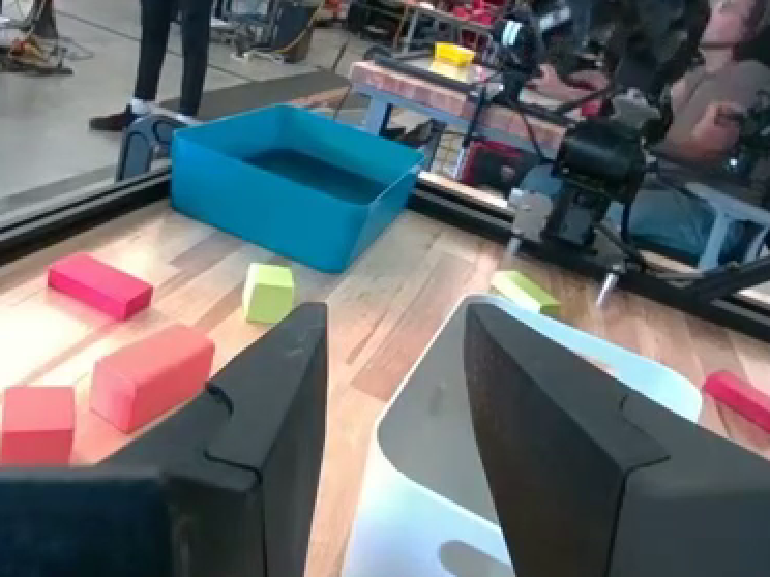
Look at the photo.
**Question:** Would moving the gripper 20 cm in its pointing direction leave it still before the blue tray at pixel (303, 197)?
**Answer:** yes

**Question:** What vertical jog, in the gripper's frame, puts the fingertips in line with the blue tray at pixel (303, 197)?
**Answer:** down: 11.2 cm

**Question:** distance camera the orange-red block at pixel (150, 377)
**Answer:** about 33.8 cm

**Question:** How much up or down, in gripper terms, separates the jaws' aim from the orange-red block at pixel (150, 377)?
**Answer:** down: 13.4 cm

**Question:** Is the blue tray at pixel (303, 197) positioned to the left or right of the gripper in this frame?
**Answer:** left

